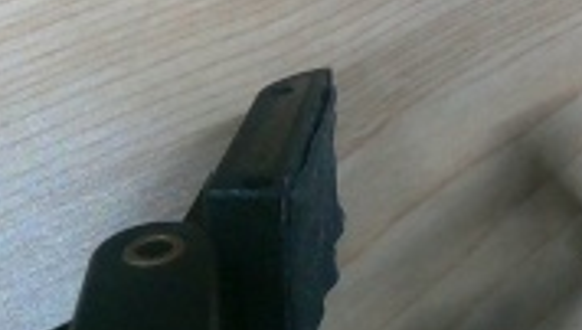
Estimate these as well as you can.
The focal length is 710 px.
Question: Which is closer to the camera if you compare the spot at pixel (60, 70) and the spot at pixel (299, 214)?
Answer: The spot at pixel (299, 214).

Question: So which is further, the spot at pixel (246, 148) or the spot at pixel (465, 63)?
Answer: The spot at pixel (465, 63).

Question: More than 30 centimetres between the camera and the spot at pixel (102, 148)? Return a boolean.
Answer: False

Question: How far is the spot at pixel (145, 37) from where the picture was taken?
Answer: Approximately 12.5 centimetres.

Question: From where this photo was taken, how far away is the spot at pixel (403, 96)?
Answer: Approximately 11.6 centimetres.

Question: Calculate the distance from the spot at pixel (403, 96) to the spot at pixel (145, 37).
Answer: Approximately 4.5 centimetres.

